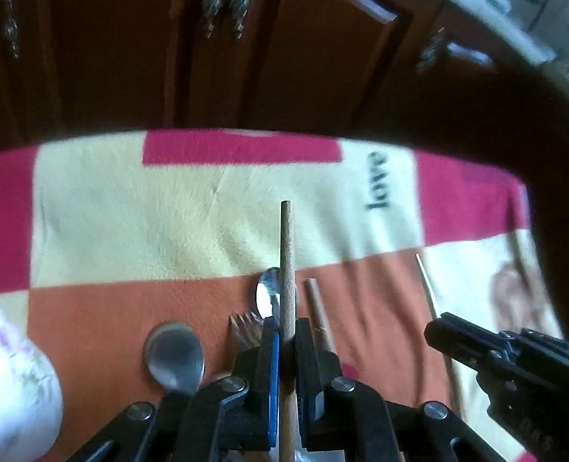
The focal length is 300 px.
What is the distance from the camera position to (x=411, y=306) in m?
0.236

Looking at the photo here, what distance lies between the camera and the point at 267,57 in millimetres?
505

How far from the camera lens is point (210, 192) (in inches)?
8.46

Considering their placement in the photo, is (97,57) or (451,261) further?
(97,57)

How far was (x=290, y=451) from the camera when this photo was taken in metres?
0.093

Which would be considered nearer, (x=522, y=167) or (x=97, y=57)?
(x=97, y=57)

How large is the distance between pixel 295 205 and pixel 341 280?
0.069 meters

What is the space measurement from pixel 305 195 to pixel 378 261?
3.28 inches

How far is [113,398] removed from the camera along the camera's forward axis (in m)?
0.144

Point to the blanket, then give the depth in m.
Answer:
(132, 210), 0.196 m

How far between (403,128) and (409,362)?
64.5 centimetres

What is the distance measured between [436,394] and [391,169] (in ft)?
0.670

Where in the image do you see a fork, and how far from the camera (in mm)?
(246, 325), 196 mm

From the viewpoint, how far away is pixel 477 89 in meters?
0.594

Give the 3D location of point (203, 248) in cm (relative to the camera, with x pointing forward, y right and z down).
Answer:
(21.0, -5.8, 1.2)

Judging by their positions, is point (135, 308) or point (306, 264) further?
point (306, 264)

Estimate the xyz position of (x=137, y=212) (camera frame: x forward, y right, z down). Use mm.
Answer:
(197, -105, -15)

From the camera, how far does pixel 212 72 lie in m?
0.510

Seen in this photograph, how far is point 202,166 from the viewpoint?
0.213 m
